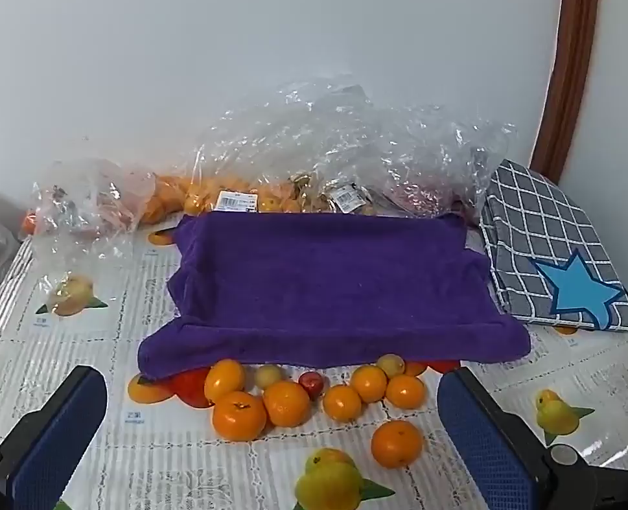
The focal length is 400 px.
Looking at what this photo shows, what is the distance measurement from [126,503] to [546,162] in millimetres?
904

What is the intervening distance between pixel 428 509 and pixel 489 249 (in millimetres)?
364

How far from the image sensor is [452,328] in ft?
1.25

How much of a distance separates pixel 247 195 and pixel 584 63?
2.327ft

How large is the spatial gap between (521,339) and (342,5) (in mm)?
524

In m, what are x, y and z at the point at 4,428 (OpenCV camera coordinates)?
(-0.274, 0.159, 0.254)

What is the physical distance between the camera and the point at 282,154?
589 millimetres

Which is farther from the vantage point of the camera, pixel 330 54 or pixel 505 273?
pixel 330 54

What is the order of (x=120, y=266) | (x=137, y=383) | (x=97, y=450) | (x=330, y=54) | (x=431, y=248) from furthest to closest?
(x=330, y=54)
(x=431, y=248)
(x=120, y=266)
(x=137, y=383)
(x=97, y=450)

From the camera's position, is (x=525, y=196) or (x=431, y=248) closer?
(x=431, y=248)

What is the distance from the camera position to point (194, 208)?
552 mm

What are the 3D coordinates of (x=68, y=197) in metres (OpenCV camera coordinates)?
(-0.315, -0.076, 0.441)

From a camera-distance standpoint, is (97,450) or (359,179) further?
(359,179)

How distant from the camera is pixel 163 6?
1.528 ft

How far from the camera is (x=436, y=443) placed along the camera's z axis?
1.026ft

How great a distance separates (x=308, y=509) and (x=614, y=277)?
1.779 feet

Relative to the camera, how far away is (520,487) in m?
0.07

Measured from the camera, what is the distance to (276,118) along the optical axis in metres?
0.57

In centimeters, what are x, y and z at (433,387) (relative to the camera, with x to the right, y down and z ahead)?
(11.9, 12.9, 36.4)

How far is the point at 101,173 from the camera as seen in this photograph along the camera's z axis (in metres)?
0.46

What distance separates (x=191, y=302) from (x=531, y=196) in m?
0.55

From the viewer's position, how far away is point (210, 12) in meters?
0.49

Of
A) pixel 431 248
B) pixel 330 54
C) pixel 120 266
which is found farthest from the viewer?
pixel 330 54
